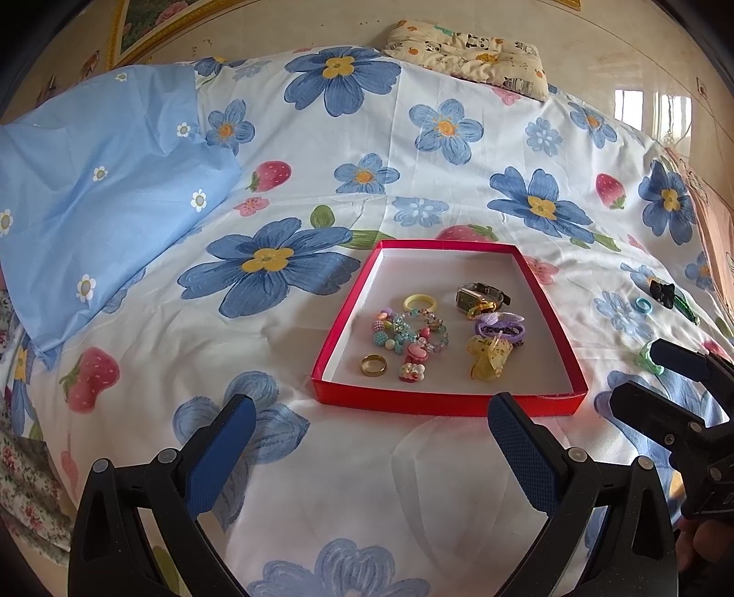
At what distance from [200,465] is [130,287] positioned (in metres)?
0.477

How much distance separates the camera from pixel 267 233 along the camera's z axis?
1.599 ft

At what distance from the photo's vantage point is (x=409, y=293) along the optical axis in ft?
1.135

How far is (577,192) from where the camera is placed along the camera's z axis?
1.851 ft

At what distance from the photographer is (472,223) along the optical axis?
498 mm

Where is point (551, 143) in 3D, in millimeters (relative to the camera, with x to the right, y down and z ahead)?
(474, -453, 532)

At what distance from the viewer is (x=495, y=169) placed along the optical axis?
576 millimetres

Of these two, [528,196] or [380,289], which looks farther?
[528,196]

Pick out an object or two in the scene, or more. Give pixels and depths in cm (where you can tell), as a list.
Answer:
- gold ring (373, 365)
- purple hair tie (500, 327)
- watch (480, 294)
- red tray (447, 404): 18.7 cm
- small patterned cushion (468, 51)
- beaded bracelet (408, 329)

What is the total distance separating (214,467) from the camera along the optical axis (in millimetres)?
68

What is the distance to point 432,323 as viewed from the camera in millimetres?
290

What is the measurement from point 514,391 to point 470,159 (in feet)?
1.891

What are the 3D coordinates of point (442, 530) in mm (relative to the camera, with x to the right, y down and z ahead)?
(40, 122, 122)

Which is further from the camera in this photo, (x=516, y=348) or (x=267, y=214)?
(x=267, y=214)

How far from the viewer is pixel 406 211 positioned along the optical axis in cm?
53.9

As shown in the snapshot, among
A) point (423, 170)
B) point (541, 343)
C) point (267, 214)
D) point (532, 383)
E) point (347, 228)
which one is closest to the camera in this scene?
point (532, 383)

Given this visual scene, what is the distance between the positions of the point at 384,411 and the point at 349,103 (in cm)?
65.3

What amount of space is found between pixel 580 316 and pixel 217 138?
905 millimetres
